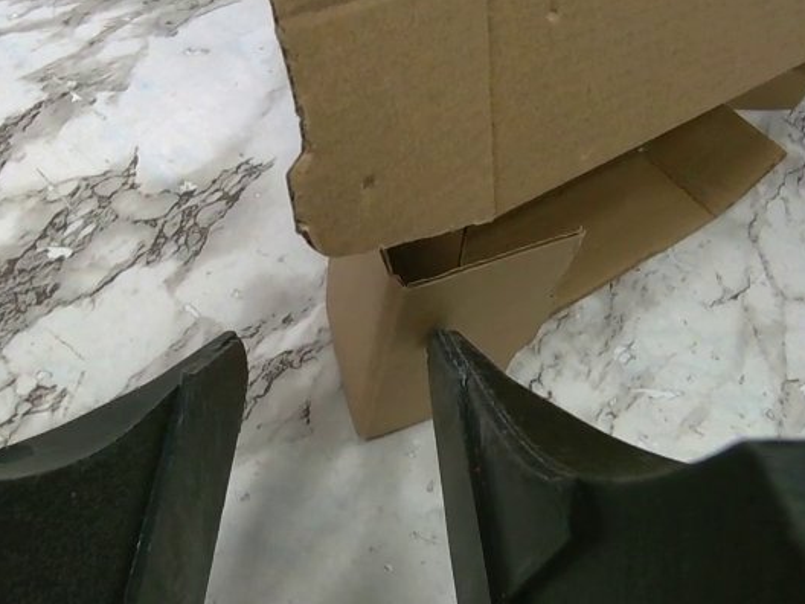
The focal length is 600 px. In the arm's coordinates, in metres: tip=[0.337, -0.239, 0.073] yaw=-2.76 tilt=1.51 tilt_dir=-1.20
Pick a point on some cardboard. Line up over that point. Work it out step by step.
Cardboard: at (484, 48)
Going straight down, the gripper lands at: (336, 344)
Error right in the image ≈ 0.019 m
Error up in the image ≈ 0.009 m
Image right, in the arm's axes = (cos(yaw), sin(yaw)) = (cos(-2.76), sin(-2.76)) = (-0.928, -0.372)
Image up, in the arm's axes = (-sin(yaw), cos(yaw)) = (0.372, -0.928)
Move = error right * image right + error up * image up = 0.019 * (-0.928, -0.372) + 0.009 * (0.372, -0.928) = (-0.014, -0.015) m
New position = tip + move = (0.337, -0.239) + (-0.014, -0.015) = (0.323, -0.254) m
Length of the move = sqrt((-0.014)^2 + (-0.015)^2) = 0.021 m
Lined up before the move (within 0.02 m)? 0.021 >= 0.02, so no
